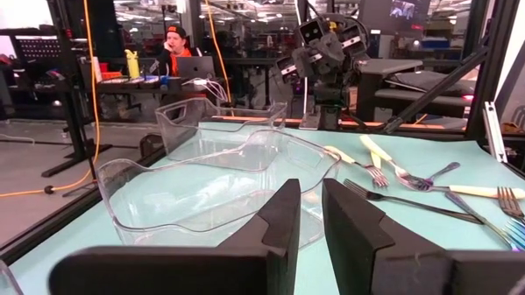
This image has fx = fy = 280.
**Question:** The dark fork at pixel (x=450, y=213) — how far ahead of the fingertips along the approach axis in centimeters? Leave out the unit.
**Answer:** 26.1

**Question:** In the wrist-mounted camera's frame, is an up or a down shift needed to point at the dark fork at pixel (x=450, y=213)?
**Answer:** down

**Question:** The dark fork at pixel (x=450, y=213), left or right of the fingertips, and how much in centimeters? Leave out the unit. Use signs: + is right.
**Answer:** 23.9

